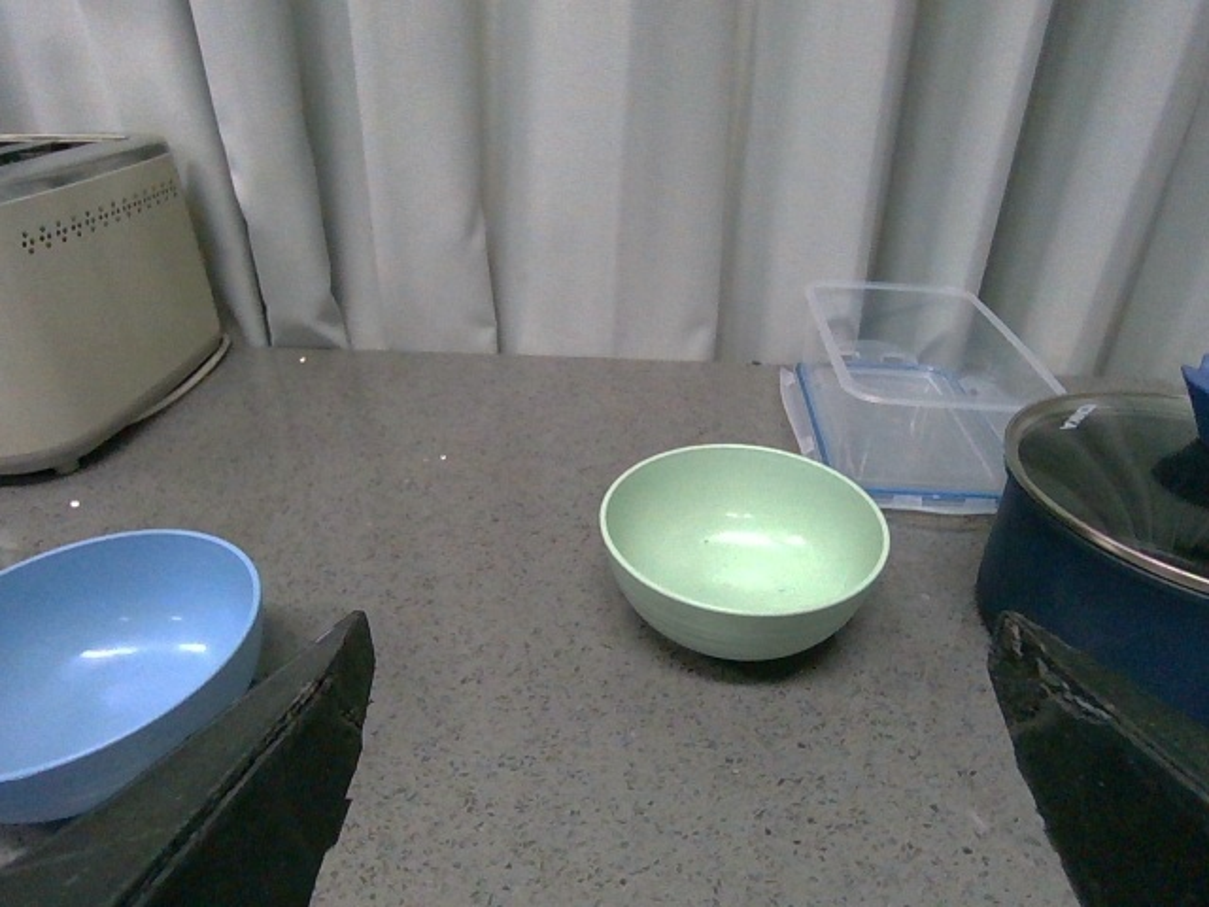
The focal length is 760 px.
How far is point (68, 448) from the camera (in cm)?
50.0
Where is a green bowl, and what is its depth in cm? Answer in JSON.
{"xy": [745, 548], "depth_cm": 41.4}
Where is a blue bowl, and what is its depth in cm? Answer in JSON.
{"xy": [127, 628], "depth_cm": 35.6}
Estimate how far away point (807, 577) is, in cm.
39.4
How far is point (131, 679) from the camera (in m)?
0.343
